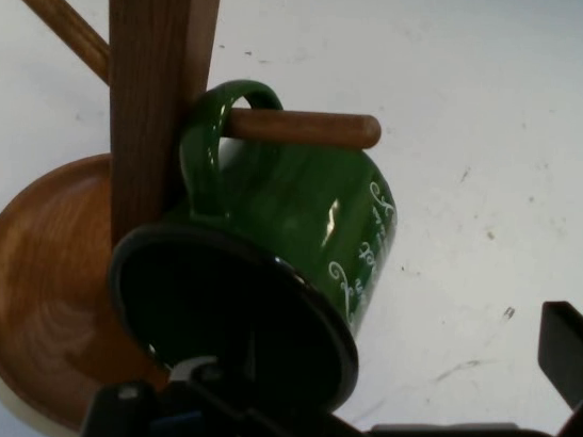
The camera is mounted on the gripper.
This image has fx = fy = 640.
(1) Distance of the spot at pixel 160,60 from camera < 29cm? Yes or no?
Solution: Yes
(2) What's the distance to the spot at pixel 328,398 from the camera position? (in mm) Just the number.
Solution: 213
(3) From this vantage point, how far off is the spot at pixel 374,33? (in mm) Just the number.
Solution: 485
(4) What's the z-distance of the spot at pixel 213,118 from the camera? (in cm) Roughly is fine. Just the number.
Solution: 19
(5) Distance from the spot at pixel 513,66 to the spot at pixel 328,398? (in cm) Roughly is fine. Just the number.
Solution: 37
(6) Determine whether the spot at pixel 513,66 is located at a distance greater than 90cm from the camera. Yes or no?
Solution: No
